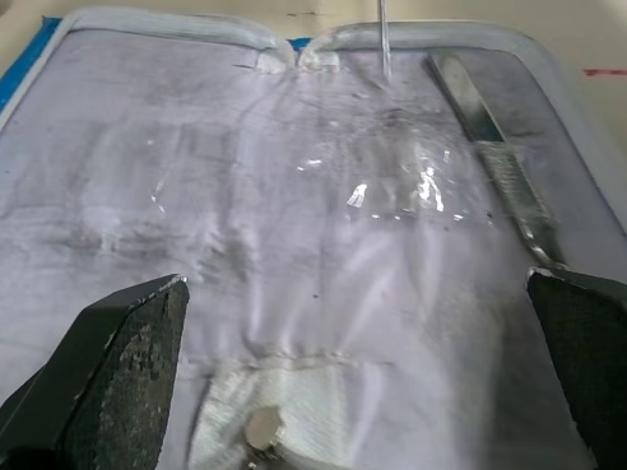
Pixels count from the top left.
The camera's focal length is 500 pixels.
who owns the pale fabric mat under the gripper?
Can't tell from the photo
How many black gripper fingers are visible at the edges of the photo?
Two
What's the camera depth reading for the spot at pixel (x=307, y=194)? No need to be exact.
132 millimetres
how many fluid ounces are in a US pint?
A US pint is 16 US fluid ounces.
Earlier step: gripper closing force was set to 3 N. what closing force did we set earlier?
3 N
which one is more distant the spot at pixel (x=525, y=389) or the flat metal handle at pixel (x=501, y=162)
The flat metal handle at pixel (x=501, y=162)
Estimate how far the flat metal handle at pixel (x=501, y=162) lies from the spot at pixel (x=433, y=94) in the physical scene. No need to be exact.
36 millimetres
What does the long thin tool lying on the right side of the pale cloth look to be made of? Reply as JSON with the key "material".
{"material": "metal"}
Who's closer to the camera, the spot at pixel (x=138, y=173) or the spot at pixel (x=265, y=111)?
The spot at pixel (x=138, y=173)
